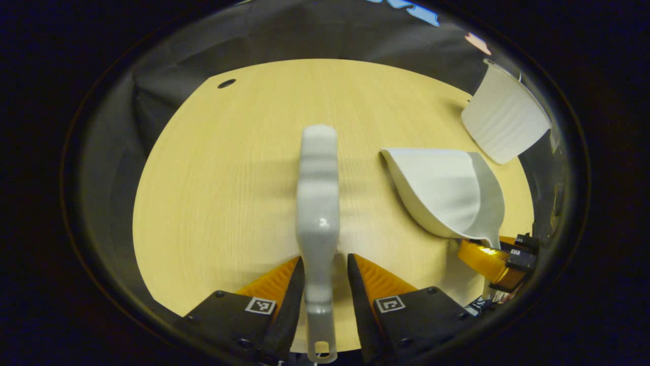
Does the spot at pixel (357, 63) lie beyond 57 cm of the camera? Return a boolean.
False

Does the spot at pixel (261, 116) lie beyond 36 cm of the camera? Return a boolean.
False

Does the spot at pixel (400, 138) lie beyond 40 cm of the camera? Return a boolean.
False

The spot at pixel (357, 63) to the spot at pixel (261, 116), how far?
approx 10.8 in

